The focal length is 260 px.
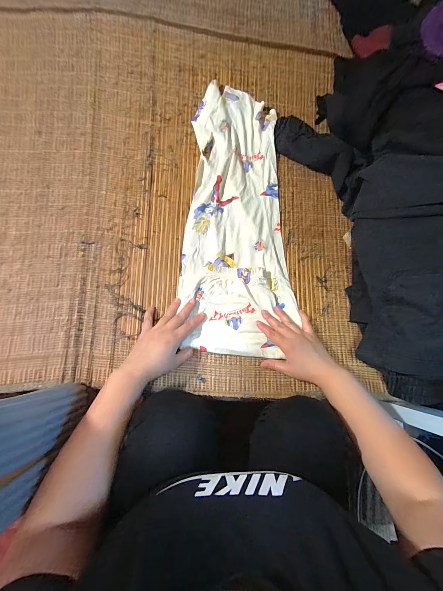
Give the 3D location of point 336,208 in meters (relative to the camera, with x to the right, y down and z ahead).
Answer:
(0.245, -0.180, 0.548)

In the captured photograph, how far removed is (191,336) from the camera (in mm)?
466

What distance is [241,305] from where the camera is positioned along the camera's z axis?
19.16 inches

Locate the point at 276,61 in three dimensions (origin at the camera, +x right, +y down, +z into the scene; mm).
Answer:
(123, -504, 590)

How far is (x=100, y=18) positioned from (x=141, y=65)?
0.389 ft

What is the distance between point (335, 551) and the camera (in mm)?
199

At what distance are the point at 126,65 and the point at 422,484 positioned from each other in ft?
2.840

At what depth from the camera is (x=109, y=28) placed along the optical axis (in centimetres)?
57.5

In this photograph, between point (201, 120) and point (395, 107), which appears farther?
point (201, 120)

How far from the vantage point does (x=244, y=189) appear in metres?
0.535

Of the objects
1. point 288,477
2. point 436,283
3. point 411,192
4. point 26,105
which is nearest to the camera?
point 288,477

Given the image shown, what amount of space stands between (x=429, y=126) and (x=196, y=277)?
17.43 inches

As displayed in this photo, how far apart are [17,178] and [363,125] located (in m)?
0.649

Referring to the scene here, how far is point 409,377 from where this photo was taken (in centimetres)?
39.7

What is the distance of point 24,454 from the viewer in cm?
29.0

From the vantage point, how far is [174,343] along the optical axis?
0.430 m

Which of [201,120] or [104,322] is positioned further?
[201,120]

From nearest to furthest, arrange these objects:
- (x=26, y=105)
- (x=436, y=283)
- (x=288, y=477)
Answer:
1. (x=288, y=477)
2. (x=436, y=283)
3. (x=26, y=105)

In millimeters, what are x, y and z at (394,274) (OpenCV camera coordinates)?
(276, -31, 397)

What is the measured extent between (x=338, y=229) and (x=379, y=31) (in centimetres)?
44.5

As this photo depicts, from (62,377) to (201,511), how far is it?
318mm

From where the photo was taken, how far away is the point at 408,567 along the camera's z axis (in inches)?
7.44

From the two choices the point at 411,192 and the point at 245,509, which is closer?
the point at 245,509
